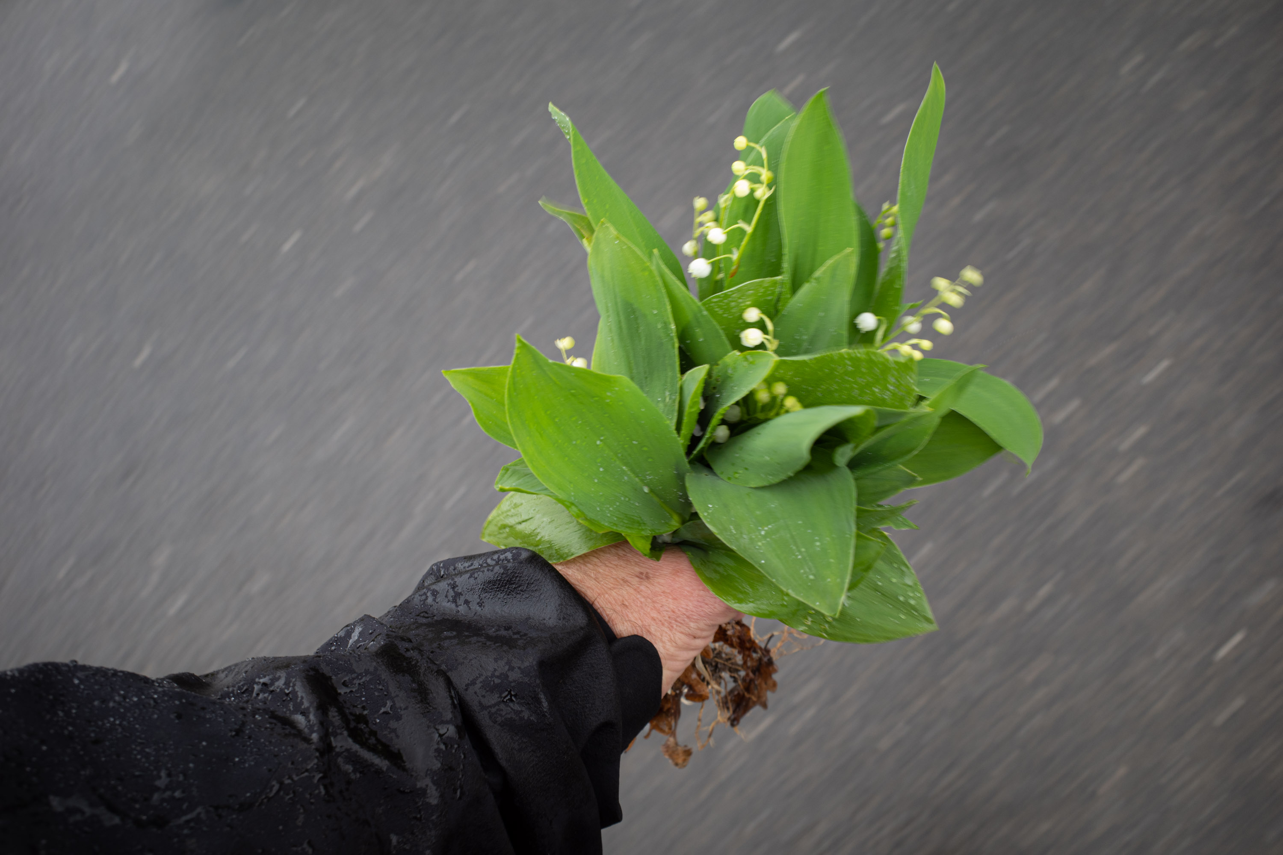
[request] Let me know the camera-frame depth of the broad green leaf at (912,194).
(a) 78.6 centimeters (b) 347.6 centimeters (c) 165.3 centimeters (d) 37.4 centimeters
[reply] d
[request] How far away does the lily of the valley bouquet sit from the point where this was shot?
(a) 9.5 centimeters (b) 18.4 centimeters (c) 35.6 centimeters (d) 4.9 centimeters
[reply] c
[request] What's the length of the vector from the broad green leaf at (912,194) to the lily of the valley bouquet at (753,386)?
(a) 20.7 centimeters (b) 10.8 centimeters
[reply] b
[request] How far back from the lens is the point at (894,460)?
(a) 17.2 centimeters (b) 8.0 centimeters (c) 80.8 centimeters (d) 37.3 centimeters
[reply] d
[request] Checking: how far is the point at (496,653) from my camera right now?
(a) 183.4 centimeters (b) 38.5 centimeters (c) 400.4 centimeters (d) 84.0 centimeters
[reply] b
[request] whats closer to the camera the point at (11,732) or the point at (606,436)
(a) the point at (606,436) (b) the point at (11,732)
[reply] b
